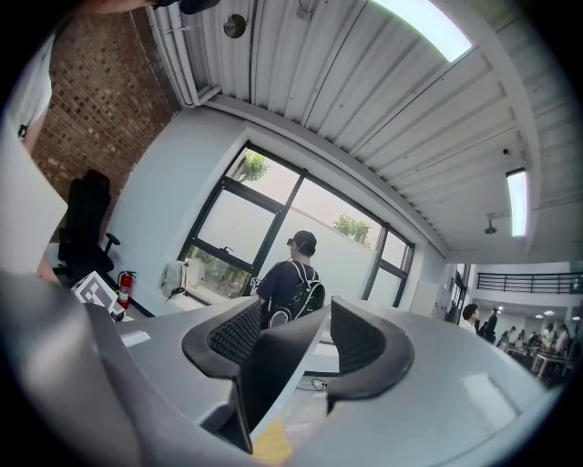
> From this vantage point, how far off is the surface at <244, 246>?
Estimated at 63.9 inches.
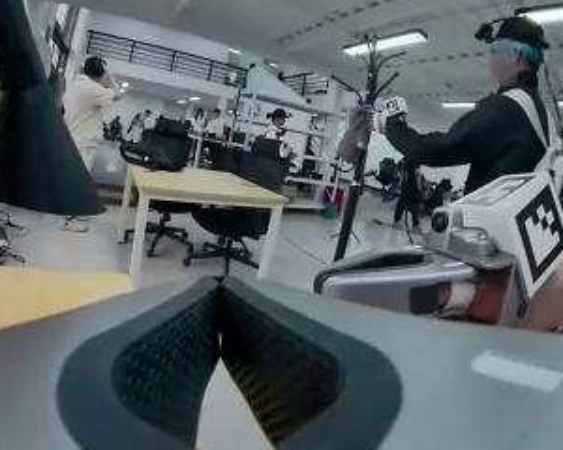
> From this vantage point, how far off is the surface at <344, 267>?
Estimated at 9.2 inches.
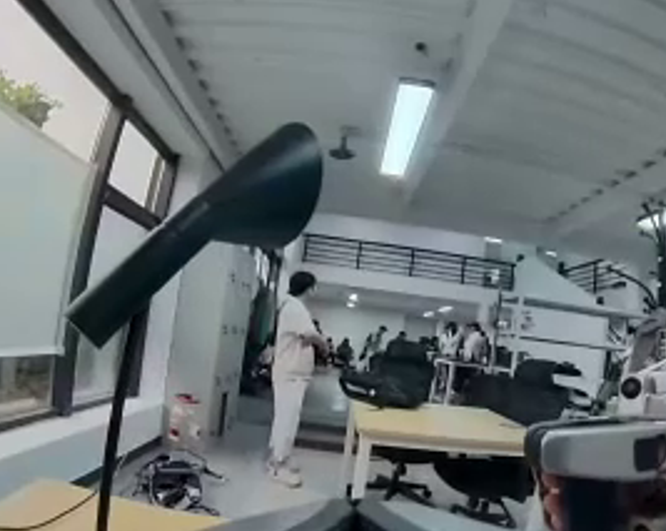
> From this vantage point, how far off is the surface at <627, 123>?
Estimated at 88.9 inches.
